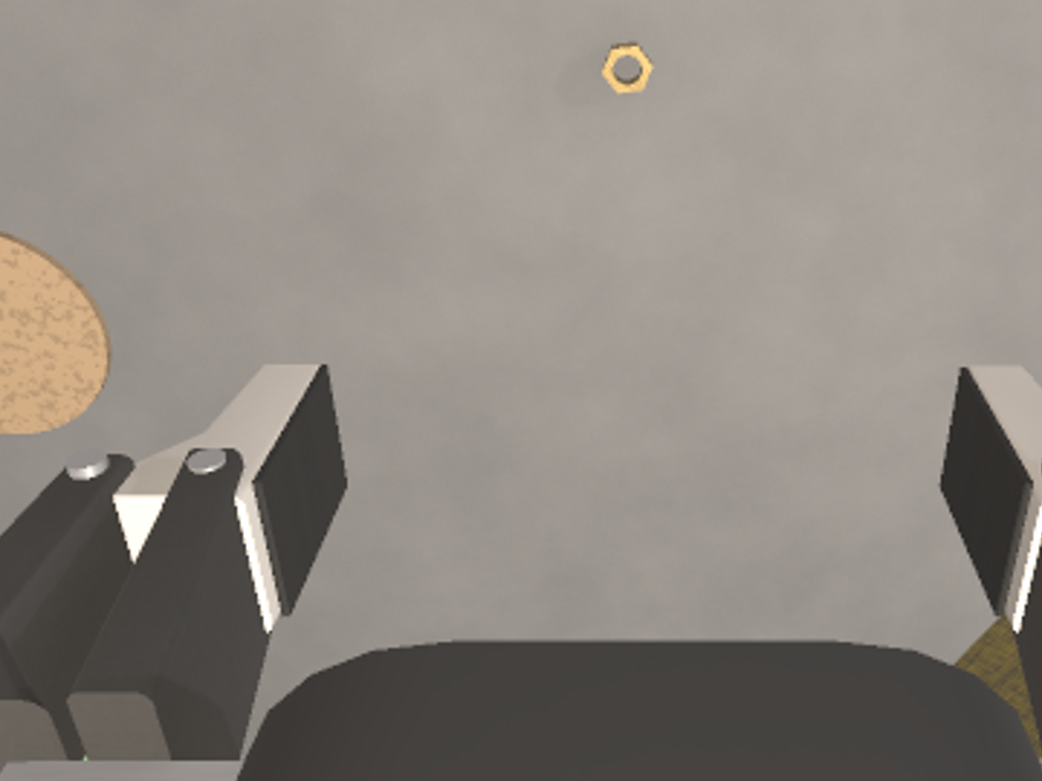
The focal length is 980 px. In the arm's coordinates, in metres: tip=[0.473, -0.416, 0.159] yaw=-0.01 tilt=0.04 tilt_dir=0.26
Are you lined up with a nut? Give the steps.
Nut: pixel (626, 82)
Where the gripper would land: (623, 87)
Offset right in the picture ≈ 0.002 m
Offset up in the picture ≈ 0.001 m
Picture right, in the arm's axes = (cos(yaw), sin(yaw)) = (cos(-0.01), sin(-0.01)) = (1.000, -0.010)
Picture up, in the arm's axes = (-sin(yaw), cos(yaw)) = (0.010, 1.000)
Move = offset right × picture right + offset up × picture up = 0.002 × (1.000, -0.010) + 0.001 × (0.010, 1.000) = (0.002, 0.001) m
Goal = tip + move = (0.473, -0.416) + (0.002, 0.001) = (0.475, -0.415) m
Length of the move = √(0.002² + 0.001²) = 0.002 m
Lined up (within 0.02 m)? 0.002 < 0.02, so yes
